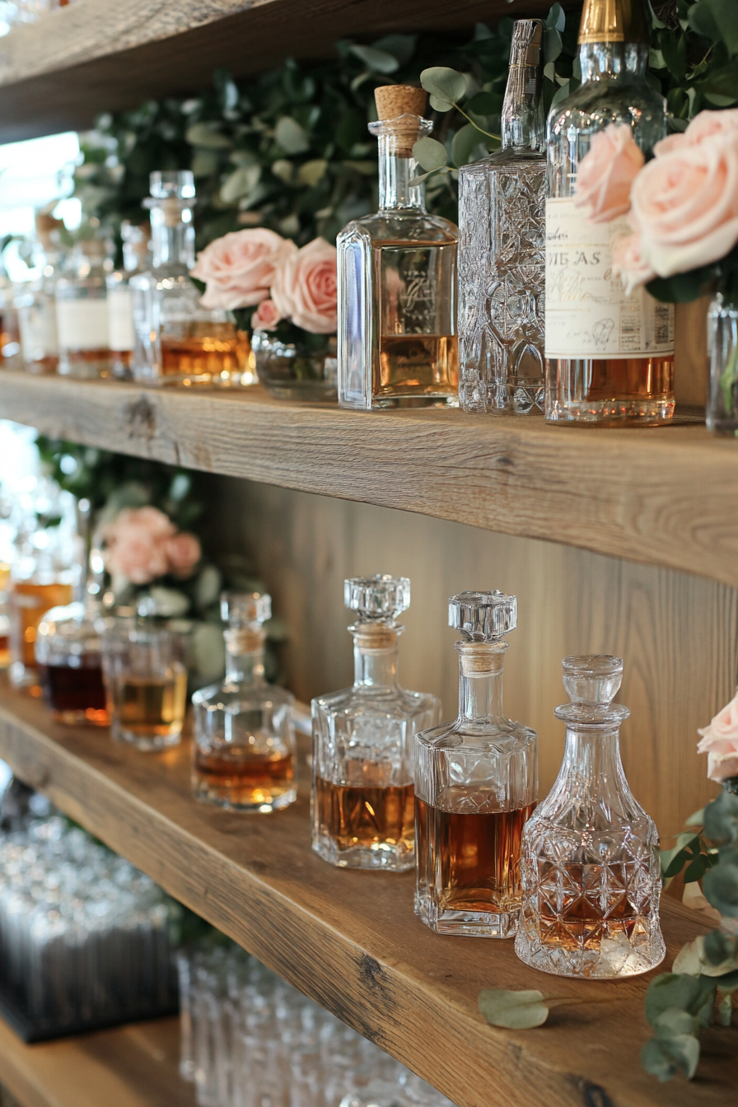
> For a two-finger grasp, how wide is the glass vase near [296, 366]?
0.08 m
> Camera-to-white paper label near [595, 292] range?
1.32 m
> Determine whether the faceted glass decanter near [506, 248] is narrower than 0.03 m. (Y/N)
N
